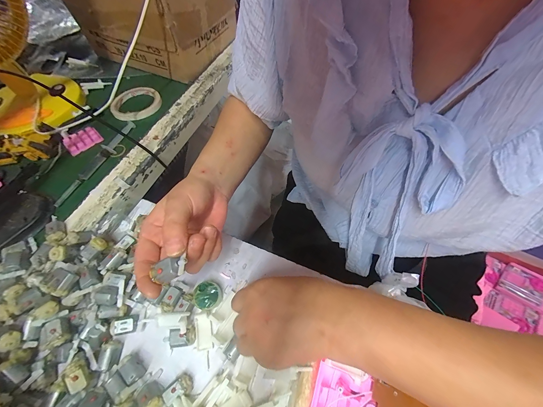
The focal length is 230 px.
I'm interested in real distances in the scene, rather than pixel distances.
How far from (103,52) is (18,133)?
0.991 ft

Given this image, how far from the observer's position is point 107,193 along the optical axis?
36.9 cm

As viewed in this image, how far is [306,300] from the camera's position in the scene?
205mm

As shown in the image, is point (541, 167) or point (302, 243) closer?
point (541, 167)

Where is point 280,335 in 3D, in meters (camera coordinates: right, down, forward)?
(0.007, 0.112, 0.198)

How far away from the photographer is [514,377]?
138 millimetres

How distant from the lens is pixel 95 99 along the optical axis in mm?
513

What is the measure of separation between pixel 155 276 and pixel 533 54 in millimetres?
298

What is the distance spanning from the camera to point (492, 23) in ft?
0.46

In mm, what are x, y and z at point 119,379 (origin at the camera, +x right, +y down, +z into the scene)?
(-162, 188, 249)

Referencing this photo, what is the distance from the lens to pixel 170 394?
0.792 feet

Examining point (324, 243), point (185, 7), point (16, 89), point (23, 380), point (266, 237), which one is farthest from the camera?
point (266, 237)

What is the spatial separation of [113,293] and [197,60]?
49.3 cm

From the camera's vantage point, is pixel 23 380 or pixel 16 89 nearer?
pixel 23 380

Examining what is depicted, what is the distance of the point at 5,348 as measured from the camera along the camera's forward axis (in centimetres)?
24.4

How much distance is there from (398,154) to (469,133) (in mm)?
54

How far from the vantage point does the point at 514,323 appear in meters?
0.77

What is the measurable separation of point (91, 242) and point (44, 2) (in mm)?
820

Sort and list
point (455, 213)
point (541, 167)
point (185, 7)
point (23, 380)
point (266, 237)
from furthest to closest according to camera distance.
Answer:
point (266, 237)
point (185, 7)
point (23, 380)
point (455, 213)
point (541, 167)

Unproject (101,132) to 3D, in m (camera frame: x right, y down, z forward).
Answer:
(-0.333, -0.139, 0.459)

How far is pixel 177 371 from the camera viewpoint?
26.5cm

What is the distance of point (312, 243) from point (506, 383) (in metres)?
0.28

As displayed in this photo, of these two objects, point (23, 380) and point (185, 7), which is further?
point (185, 7)
